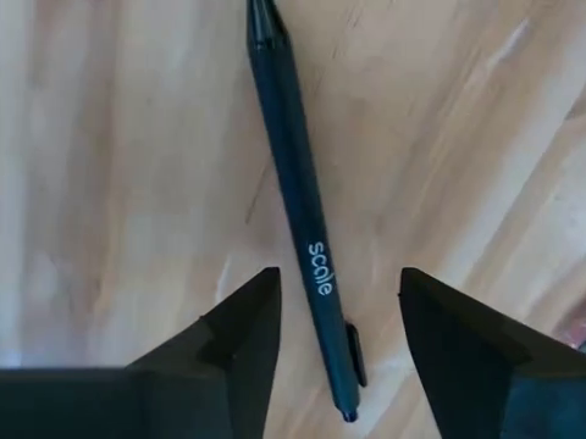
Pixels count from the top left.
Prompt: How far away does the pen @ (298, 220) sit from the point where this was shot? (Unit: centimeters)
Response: The camera is 10.3 cm from the pen @ (298, 220).

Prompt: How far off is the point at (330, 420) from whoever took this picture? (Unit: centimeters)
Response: Roughly 14.8 cm.

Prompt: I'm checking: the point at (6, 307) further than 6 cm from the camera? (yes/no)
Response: yes

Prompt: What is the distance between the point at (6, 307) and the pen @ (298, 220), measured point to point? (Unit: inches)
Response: Roughly 3.3 in.

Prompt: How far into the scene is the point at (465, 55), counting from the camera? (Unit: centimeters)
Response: Somewhere near 9.4 cm.

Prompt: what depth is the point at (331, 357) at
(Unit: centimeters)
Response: About 12.5 cm.

